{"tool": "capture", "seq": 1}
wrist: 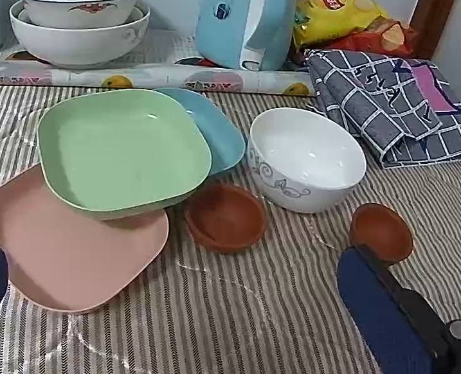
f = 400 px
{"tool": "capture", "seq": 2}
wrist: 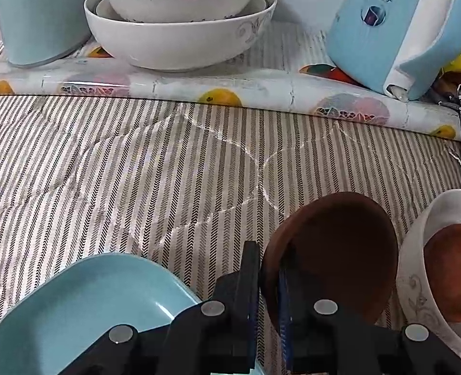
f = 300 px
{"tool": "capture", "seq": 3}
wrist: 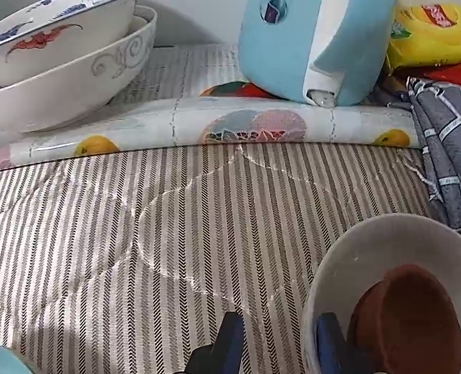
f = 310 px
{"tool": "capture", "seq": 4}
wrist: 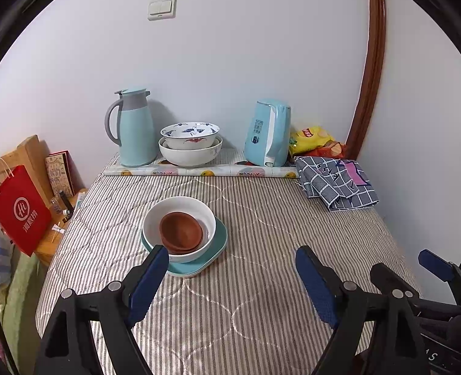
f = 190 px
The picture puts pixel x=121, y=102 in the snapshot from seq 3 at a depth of 28.3 cm.
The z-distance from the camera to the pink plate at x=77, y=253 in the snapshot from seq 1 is 30.5 cm.
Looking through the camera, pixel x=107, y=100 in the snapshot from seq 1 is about 36.4 cm away.
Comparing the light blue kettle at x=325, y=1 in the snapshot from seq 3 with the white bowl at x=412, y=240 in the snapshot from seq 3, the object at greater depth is the light blue kettle.
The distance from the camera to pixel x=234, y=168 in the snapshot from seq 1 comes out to 42.0 cm.
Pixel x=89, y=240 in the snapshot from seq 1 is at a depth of 31.5 cm.
